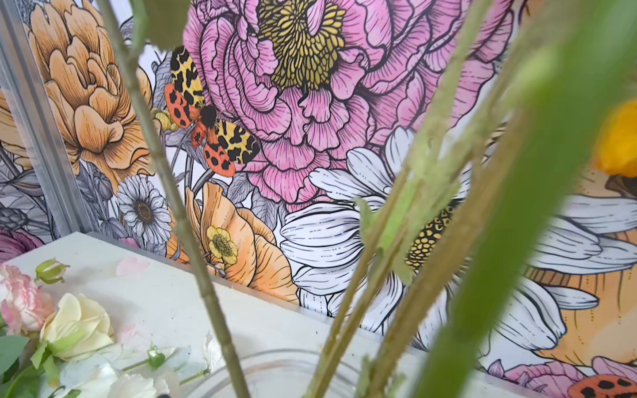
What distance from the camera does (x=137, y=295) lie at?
396 mm

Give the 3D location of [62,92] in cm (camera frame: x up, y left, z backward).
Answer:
(16.0, 42.0, -48.8)

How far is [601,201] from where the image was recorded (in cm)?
25.6

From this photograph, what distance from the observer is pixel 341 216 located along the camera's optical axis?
353 millimetres

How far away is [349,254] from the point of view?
364 mm

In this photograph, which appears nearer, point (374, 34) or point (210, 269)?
point (374, 34)

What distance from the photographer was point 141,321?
35.2cm

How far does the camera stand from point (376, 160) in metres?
0.319

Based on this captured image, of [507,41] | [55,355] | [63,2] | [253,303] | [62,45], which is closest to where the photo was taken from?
[507,41]

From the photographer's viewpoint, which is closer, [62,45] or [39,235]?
[62,45]

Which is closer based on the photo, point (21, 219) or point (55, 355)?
point (55, 355)

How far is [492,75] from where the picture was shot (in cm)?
26.4

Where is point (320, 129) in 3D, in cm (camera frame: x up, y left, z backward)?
(6.8, -0.1, -33.3)

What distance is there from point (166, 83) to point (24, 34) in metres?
0.285

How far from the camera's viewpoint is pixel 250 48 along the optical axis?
33.9 centimetres

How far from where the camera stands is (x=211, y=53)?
0.360m

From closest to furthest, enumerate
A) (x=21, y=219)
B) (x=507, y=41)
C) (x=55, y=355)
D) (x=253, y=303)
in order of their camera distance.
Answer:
1. (x=507, y=41)
2. (x=55, y=355)
3. (x=253, y=303)
4. (x=21, y=219)

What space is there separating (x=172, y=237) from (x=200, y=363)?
0.831ft

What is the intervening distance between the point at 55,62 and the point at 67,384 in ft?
1.478

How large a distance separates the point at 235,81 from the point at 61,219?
48.4 centimetres

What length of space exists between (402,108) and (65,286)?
1.648ft

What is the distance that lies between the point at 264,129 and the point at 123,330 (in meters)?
0.288

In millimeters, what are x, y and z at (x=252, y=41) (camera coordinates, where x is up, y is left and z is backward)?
(154, 72, -336)
